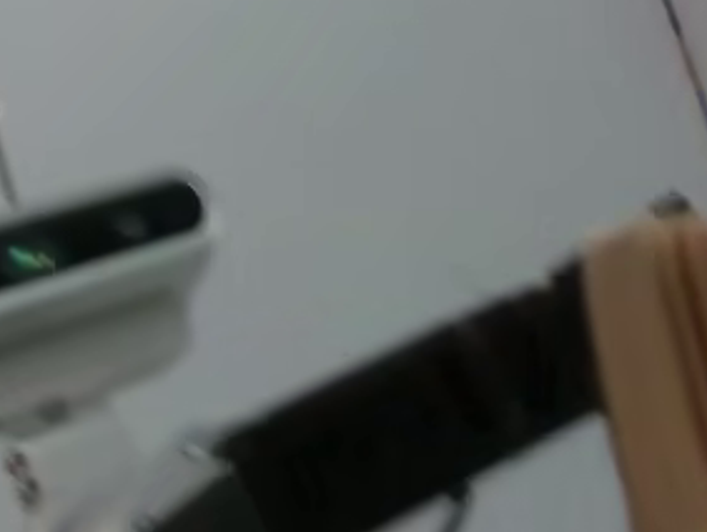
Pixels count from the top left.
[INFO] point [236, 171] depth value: 0.833 meters
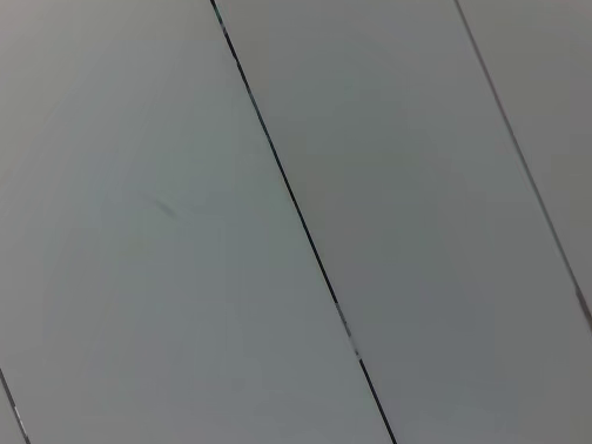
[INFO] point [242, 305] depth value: 0.895 meters
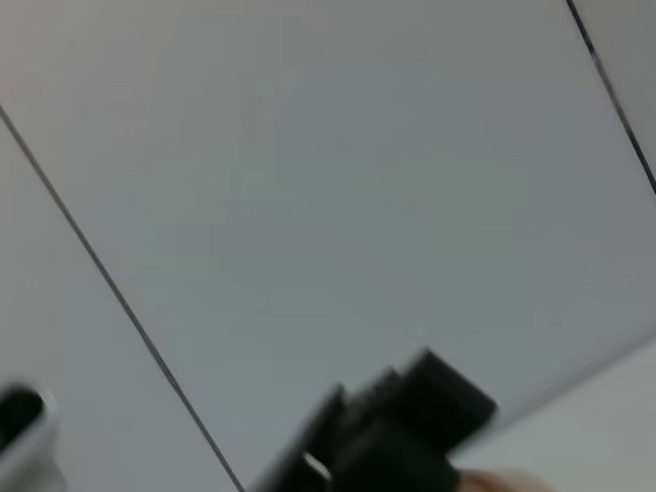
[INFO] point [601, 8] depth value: 0.744 meters
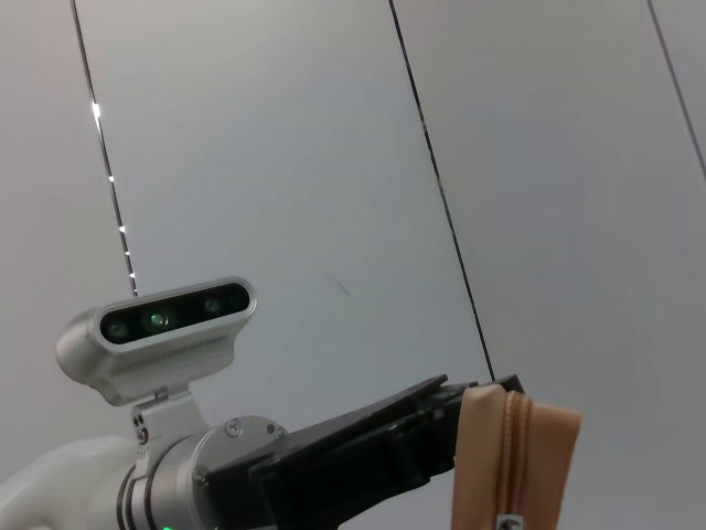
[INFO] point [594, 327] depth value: 0.696 meters
